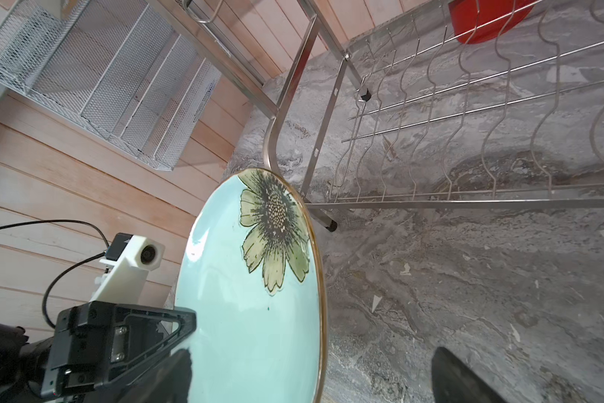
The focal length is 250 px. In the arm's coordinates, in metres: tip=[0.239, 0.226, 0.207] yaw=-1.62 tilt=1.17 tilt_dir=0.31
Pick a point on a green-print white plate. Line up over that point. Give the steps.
Green-print white plate: pixel (251, 287)
Going straight down, the gripper lands at: (332, 364)
Offset right in the picture ≈ -0.077 m
Offset up in the picture ≈ 0.051 m
Picture right, in the arm's axes = (cos(yaw), sin(yaw)) = (cos(-1.62), sin(-1.62)) = (-0.049, -0.999)
Picture up, in the arm's axes = (-sin(yaw), cos(yaw)) = (0.999, -0.049)
Move = offset right × picture right + offset up × picture up = -0.077 × (-0.049, -0.999) + 0.051 × (0.999, -0.049) = (0.055, 0.074) m
Goal = tip + move = (0.239, 0.226) + (0.055, 0.074) = (0.294, 0.300) m
Length of the move = √(0.055² + 0.074²) = 0.092 m
Lined up already (within 0.02 m)? 0.092 ≥ 0.02, so no
